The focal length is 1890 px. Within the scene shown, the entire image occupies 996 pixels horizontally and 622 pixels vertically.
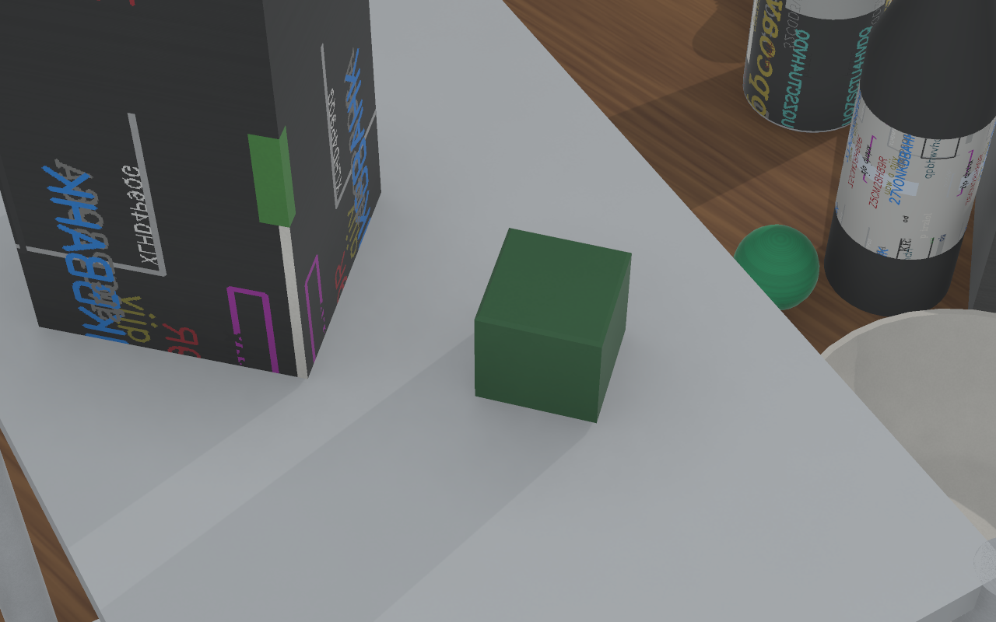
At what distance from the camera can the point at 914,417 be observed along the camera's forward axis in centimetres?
82.5

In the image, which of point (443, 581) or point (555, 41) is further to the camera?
point (555, 41)

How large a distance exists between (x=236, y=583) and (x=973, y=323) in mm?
453

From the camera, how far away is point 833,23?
89.5 cm

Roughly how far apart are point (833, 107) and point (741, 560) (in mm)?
515

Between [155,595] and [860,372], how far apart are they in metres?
0.434

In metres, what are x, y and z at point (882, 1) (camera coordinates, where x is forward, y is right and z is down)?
(0.898, 0.183, -0.147)

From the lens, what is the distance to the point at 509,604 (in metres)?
0.453

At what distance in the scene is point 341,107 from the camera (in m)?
0.480

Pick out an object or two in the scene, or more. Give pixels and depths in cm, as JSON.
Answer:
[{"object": "block", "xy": [551, 324], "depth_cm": 46.7}]

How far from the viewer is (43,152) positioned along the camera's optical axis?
0.453m

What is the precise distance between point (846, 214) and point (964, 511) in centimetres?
14.4

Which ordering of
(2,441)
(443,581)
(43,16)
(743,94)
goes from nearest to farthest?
(43,16) < (443,581) < (2,441) < (743,94)

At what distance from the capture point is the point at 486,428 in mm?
487

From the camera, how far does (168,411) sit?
491mm

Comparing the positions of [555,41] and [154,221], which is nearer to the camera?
[154,221]

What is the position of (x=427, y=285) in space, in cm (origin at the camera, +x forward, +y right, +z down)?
(51.9, -1.9, -0.7)

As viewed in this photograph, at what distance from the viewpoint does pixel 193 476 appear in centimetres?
47.7
